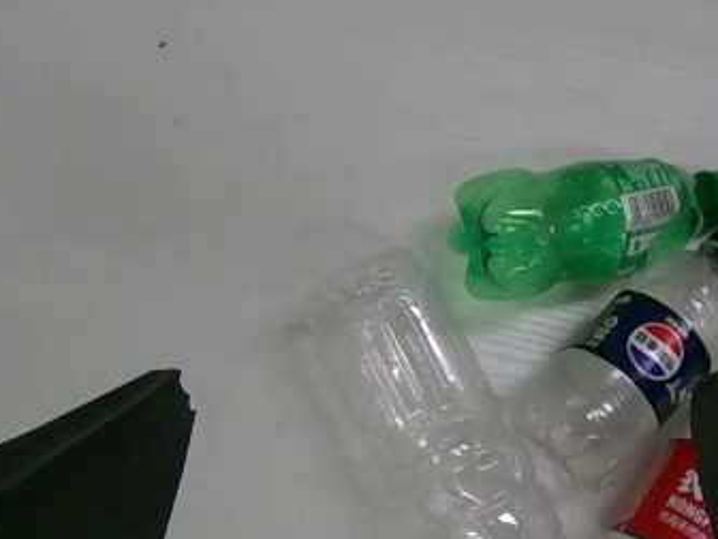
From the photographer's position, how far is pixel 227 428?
40.0 centimetres

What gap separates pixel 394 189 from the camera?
43.6 centimetres

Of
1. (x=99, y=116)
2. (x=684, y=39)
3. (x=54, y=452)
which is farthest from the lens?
(x=684, y=39)

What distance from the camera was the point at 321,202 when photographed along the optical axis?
1.419 ft

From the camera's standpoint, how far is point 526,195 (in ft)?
1.234

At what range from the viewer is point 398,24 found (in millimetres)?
462

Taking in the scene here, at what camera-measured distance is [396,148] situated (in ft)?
1.452

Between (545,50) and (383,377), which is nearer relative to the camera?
(383,377)

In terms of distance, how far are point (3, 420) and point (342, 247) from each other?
17.4 cm

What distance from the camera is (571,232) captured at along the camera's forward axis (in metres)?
0.376

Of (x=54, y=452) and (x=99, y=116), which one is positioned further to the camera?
(x=99, y=116)

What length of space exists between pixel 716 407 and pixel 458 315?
0.962 feet

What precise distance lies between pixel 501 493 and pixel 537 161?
0.576 ft

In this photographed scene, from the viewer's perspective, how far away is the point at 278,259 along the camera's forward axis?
42.3cm

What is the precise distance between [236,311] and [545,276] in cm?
15.0

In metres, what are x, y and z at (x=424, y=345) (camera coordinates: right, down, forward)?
(0.033, 0.038, 0.413)

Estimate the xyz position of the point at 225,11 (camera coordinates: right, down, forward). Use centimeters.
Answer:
(-6.9, -13.6, 45.8)

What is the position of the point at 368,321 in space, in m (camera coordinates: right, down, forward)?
(0.006, 0.026, 0.415)

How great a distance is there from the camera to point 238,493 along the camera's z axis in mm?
393

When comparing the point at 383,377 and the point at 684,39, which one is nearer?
the point at 383,377

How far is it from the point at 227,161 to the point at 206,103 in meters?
0.033

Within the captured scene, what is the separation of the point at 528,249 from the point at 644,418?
0.092 m

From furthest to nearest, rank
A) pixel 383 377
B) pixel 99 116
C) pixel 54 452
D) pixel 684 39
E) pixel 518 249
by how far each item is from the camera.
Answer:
pixel 684 39
pixel 99 116
pixel 383 377
pixel 518 249
pixel 54 452
